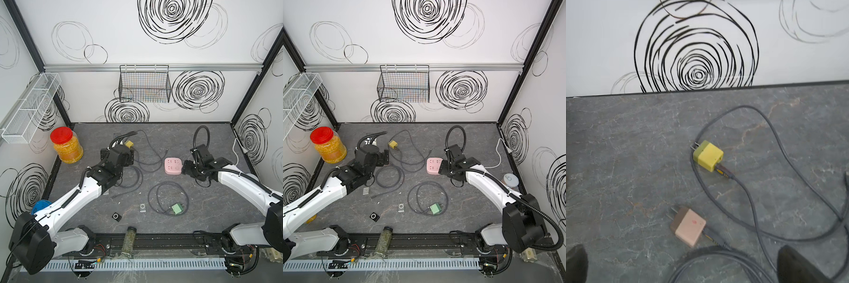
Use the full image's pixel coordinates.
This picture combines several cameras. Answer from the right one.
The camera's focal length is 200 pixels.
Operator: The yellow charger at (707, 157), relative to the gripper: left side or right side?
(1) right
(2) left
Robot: (1) right
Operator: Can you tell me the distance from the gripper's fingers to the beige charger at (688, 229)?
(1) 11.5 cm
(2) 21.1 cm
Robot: (2) 21.1 cm
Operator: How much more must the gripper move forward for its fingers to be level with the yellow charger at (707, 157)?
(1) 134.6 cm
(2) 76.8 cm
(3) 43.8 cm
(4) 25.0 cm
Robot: (4) 25.0 cm
